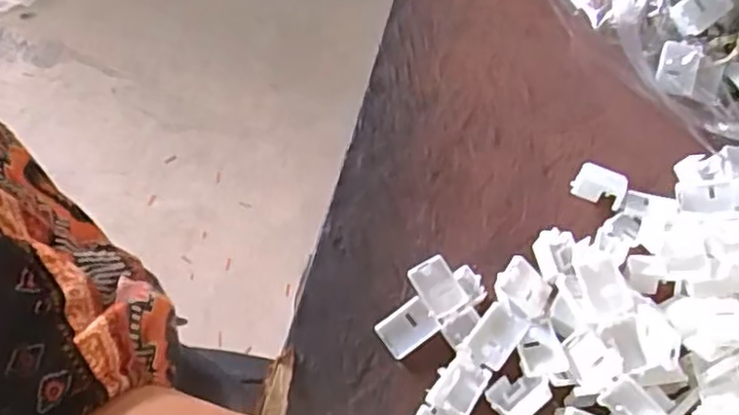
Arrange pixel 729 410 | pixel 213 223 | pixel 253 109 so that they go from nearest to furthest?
pixel 729 410 → pixel 213 223 → pixel 253 109

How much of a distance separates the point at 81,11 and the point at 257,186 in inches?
20.67

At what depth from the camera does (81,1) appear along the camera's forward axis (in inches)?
53.33

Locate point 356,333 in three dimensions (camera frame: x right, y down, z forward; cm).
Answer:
(-0.6, 6.2, 33.5)

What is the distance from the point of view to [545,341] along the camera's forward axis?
32.5cm

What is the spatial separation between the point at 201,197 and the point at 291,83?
292 mm

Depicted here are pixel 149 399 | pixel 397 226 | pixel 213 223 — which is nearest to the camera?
pixel 149 399

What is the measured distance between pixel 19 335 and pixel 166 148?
102.6 cm

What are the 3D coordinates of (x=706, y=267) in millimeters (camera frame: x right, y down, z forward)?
(155, 28, 316)

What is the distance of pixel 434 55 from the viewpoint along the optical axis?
1.346ft

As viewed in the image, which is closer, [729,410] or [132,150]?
[729,410]

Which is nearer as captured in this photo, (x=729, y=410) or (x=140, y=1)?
(x=729, y=410)

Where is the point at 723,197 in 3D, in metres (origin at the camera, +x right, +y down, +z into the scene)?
(0.186, -0.005, 0.359)

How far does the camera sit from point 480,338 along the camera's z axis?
0.32 m

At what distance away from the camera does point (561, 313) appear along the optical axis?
1.080 feet

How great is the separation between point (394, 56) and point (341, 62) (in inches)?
38.10

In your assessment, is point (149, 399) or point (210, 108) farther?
point (210, 108)

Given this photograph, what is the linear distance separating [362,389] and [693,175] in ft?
0.69

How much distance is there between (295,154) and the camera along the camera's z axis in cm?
128.3

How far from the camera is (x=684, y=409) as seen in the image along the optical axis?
1.002ft

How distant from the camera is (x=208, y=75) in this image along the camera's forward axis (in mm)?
1329

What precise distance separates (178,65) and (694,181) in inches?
44.60

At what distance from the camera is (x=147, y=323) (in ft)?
0.84
